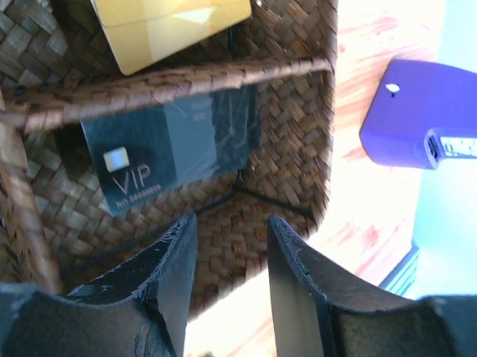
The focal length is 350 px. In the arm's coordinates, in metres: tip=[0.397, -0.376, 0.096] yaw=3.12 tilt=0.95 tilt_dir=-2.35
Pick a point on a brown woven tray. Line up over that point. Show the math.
Brown woven tray: at (4, 37)
Going straight down, the gripper lands at: (162, 194)
Offset right in the picture ≈ -0.059 m
Offset up in the picture ≈ 0.074 m
Picture right, in the arm's axes = (cos(yaw), sin(yaw)) = (cos(3.12), sin(3.12)) = (-1.000, 0.022)
Picture up, in the arm's axes = (-sin(yaw), cos(yaw)) = (-0.022, -1.000)
Move = offset right · picture right + offset up · picture up = -0.059 · (-1.000, 0.022) + 0.074 · (-0.022, -1.000) = (0.057, -0.075) m
Target = tip + move = (0.397, -0.376) + (0.057, -0.075) = (0.454, -0.451) m
Length of the move = √(0.057² + (-0.075)²) = 0.094 m
Lined up already (within 0.02 m)? 0.094 ≥ 0.02, so no
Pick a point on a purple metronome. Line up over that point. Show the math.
Purple metronome: at (447, 113)
Going straight down, the gripper lands at: (162, 194)
Offset right in the picture ≈ 0.298 m
Offset up in the picture ≈ 0.035 m
Picture right, in the arm's axes = (cos(yaw), sin(yaw)) = (cos(3.12), sin(3.12)) = (-1.000, 0.022)
Picture up, in the arm's axes = (-sin(yaw), cos(yaw)) = (-0.022, -1.000)
Move = offset right · picture right + offset up · picture up = 0.298 · (-1.000, 0.022) + 0.035 · (-0.022, -1.000) = (-0.299, -0.028) m
Target = tip + move = (0.397, -0.376) + (-0.299, -0.028) = (0.098, -0.404) m
Length of the move = √((-0.299)² + (-0.028)²) = 0.300 m
Lined up already (within 0.02 m)? 0.300 ≥ 0.02, so no
